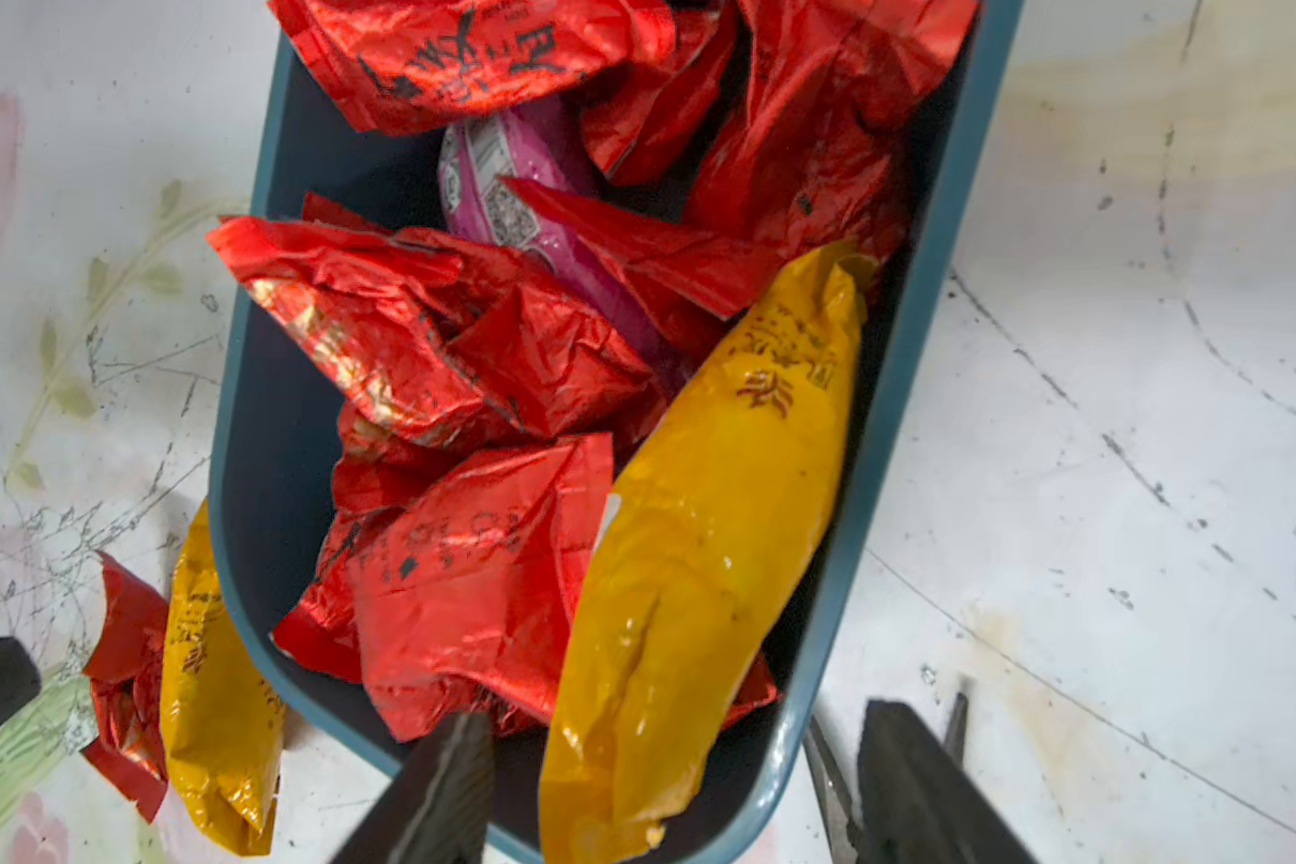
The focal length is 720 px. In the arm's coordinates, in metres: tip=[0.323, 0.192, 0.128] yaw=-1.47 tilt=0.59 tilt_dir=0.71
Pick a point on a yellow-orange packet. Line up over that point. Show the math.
Yellow-orange packet: at (695, 555)
Where the gripper would land: (707, 698)
Offset right in the image ≈ -0.004 m
Offset up in the image ≈ 0.019 m
Image right, in the arm's axes = (cos(yaw), sin(yaw)) = (cos(-1.47), sin(-1.47)) = (0.101, -0.995)
Image up, in the arm's axes = (-sin(yaw), cos(yaw)) = (0.995, 0.101)
Move = offset right * image right + offset up * image up = -0.004 * (0.101, -0.995) + 0.019 * (0.995, 0.101) = (0.019, 0.006) m
New position = tip + move = (0.323, 0.192) + (0.019, 0.006) = (0.342, 0.198) m
Length of the move = sqrt(0.019^2 + 0.006^2) = 0.01992 m
Lined up already (within 0.02 m)? 0.01992 < 0.02, so yes
